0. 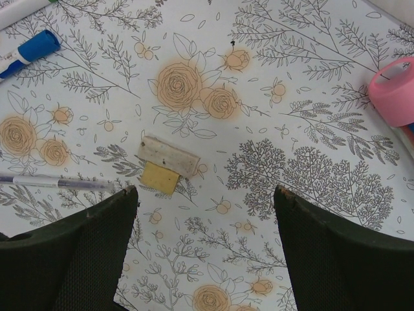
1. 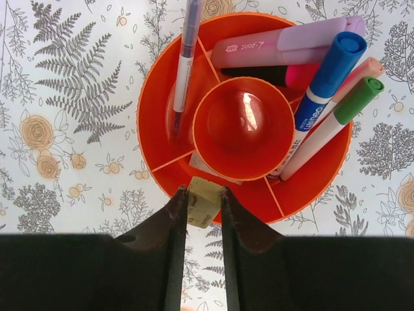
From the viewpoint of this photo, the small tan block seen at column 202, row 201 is 5.8 inches away.
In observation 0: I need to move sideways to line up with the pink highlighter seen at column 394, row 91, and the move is 5.3 inches right.
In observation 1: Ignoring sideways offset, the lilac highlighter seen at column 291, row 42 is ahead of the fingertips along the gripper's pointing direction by 2.6 inches.
